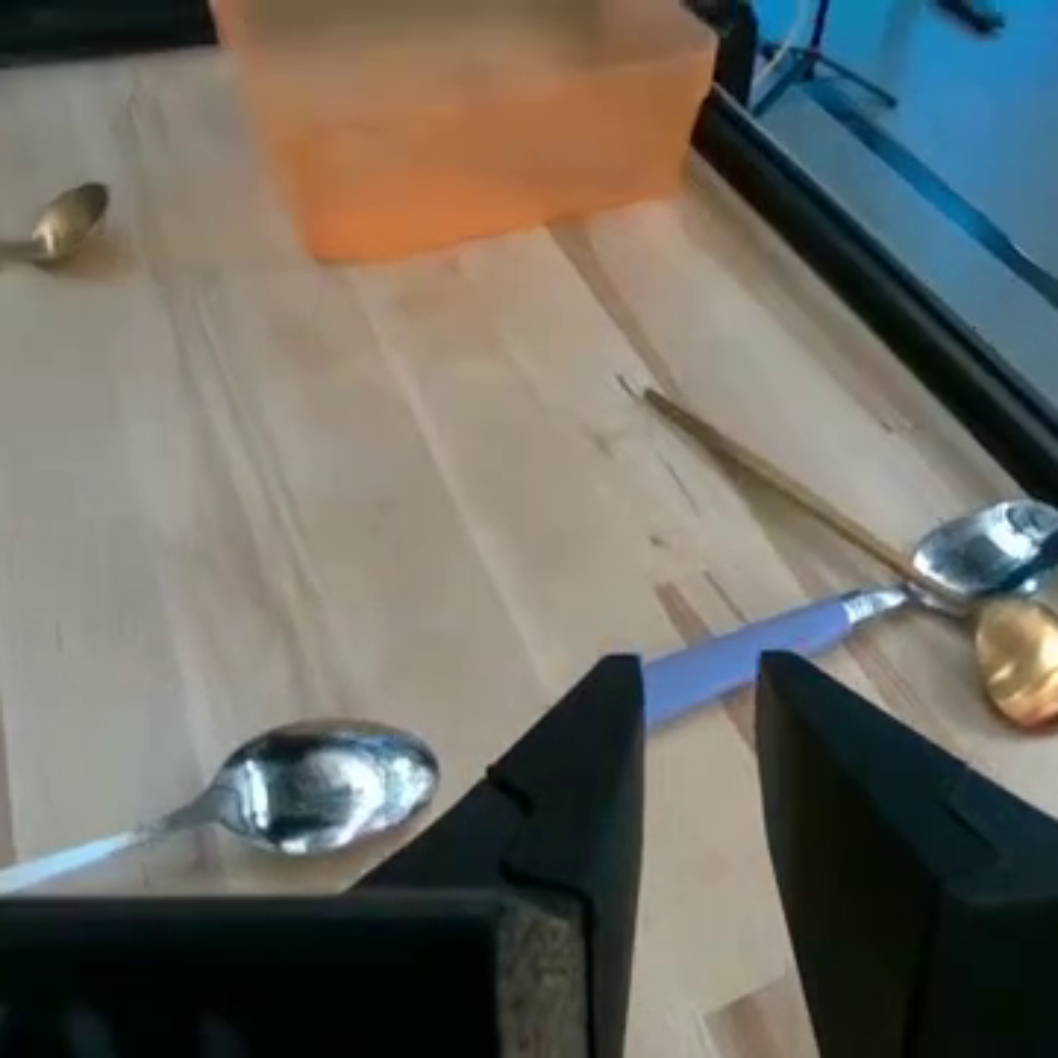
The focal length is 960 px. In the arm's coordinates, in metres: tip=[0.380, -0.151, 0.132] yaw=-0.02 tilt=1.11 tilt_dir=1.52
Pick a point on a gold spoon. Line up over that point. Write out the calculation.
Gold spoon: pixel (72, 216)
Where the gripper would land: (616, 1042)
Gap right in the image ~ -0.217 m
Gap up in the image ~ 0.278 m
Image right, in the arm's axes = (cos(yaw), sin(yaw)) = (cos(-0.02), sin(-0.02)) = (1.000, -0.020)
Image up, in the arm's axes = (-sin(yaw), cos(yaw)) = (0.020, 1.000)
Move = gap right * image right + gap up * image up = -0.217 * (1.000, -0.020) + 0.278 * (0.020, 1.000) = (-0.211, 0.282) m
New position = tip + move = (0.380, -0.151) + (-0.211, 0.282) = (0.169, 0.131) m
Length of the move = sqrt((-0.211)**2 + 0.282**2) = 0.352 m
Lined up before moving (within 0.02 m)? 0.352 >= 0.02, so no
